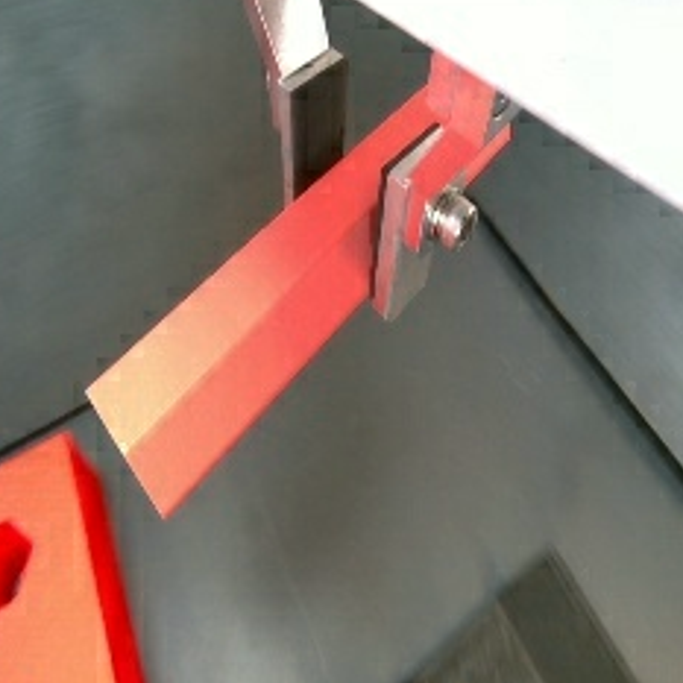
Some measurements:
How much farther into the scene does the surface at (x=397, y=397) lie than the surface at (x=156, y=488) (m)? Leave out the unit.
0.216

How much farther into the scene does the surface at (x=162, y=288) lie than the surface at (x=148, y=362) (m)? Leave out the unit.
0.198

How much farther into the scene does the surface at (x=508, y=400) lie than the surface at (x=628, y=581) (m)? Leave out the unit.
0.047

What's the distance from my viewpoint to the surface at (x=244, y=168) (m)? Leave out the unit.
0.320

I'm wondering how far the surface at (x=397, y=397) is from the surface at (x=148, y=362). (Unit: m) Leave out the unit.
0.234

Could you tell me how far apart the surface at (x=156, y=488) and the surface at (x=162, y=288) really are (m)? Leave out the unit.
0.220

Estimate the real-world distance between the surface at (x=508, y=400) and the surface at (x=244, y=168). (Unit: m) Leave out the unit.
0.225

